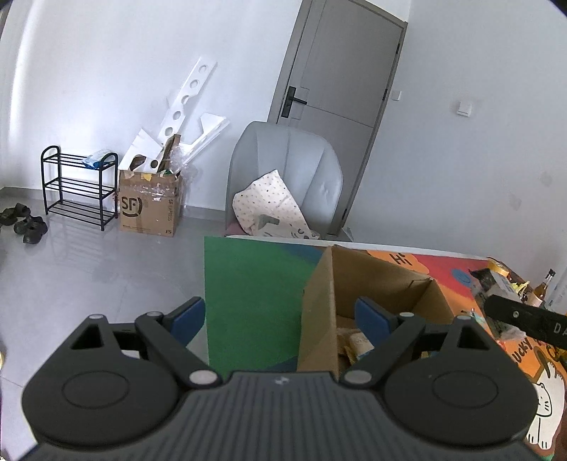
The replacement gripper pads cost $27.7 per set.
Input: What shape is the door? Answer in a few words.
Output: A tall rectangle
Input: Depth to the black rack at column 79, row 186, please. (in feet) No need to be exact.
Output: 5 ft
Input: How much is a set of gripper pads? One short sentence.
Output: A set of gripper pads costs $27.7.
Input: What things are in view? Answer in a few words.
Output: Cardboard boxes, grey chair, black rack, door, shoes, table
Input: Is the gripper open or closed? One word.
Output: Open
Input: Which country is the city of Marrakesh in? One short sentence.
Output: Marrakesh is in Morocco.
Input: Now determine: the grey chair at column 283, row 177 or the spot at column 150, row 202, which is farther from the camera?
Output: the spot at column 150, row 202
